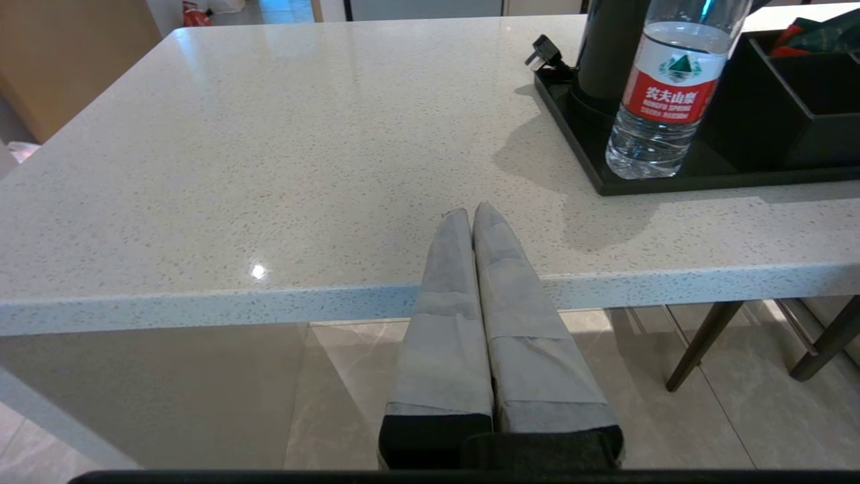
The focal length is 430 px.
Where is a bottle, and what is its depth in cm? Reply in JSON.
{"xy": [691, 31], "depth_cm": 28.2}
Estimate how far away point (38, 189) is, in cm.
37.7
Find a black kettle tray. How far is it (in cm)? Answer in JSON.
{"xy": [712, 172], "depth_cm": 37.9}
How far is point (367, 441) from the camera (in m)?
1.124
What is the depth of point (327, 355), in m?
1.302
